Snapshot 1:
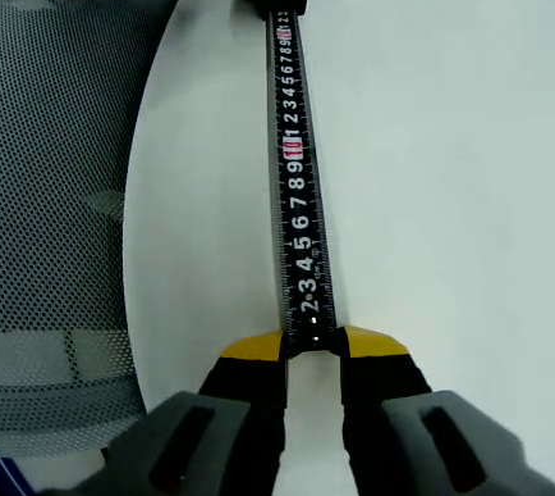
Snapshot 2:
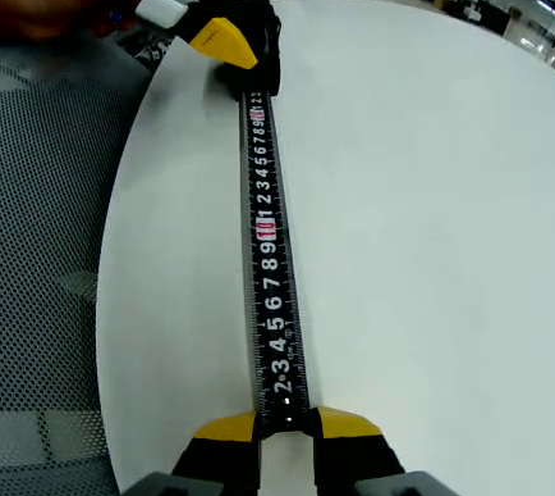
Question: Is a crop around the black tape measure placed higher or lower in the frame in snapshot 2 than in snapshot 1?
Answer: Lower

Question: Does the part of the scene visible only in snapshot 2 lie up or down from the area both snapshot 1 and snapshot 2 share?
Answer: Up

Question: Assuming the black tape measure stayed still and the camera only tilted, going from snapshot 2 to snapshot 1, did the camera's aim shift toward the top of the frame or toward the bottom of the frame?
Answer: Toward the bottom of the frame

